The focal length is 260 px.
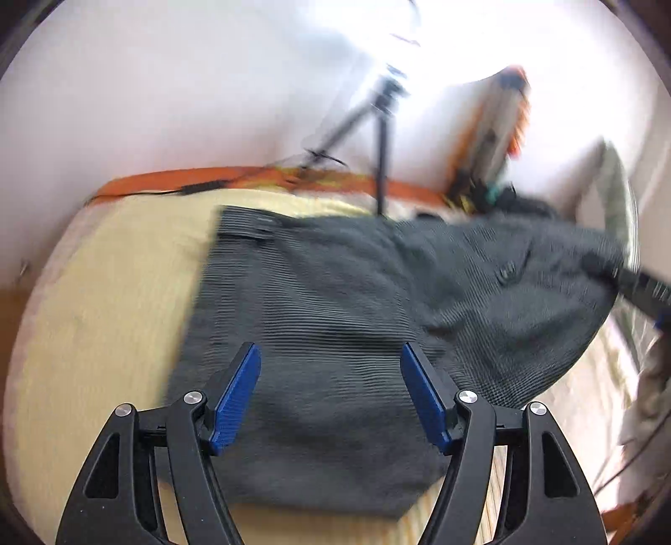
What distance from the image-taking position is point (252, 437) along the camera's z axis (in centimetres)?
12.9

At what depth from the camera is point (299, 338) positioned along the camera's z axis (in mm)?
179

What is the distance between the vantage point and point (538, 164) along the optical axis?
0.429 meters

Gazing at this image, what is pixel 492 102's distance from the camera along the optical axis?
297 mm

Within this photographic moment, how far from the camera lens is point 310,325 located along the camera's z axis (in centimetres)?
18.7

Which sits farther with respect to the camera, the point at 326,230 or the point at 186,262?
the point at 326,230

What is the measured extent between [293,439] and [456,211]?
0.429 metres

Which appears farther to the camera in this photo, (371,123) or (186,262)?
(371,123)

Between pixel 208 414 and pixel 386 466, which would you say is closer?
pixel 208 414

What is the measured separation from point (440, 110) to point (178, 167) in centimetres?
44.3

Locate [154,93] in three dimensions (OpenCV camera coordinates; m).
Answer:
(-0.254, -0.266, 0.231)

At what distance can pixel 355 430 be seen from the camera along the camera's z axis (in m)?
0.137

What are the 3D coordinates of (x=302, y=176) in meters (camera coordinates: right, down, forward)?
(-0.041, -0.152, 0.363)

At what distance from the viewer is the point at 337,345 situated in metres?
0.179

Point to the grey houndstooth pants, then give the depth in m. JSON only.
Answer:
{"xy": [327, 319], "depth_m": 0.193}

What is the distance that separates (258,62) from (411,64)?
198 mm

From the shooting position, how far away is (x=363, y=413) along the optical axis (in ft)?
0.478

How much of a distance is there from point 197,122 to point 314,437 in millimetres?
409

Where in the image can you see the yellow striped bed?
[108, 301]
